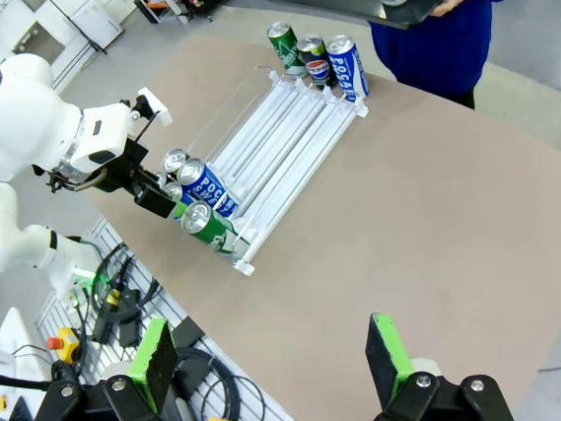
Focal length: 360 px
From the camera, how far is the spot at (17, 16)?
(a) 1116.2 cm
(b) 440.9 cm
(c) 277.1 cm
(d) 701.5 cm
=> (c)
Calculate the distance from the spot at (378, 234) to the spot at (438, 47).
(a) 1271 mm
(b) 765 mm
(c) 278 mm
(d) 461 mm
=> (d)
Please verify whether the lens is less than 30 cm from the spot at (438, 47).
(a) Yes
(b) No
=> (b)
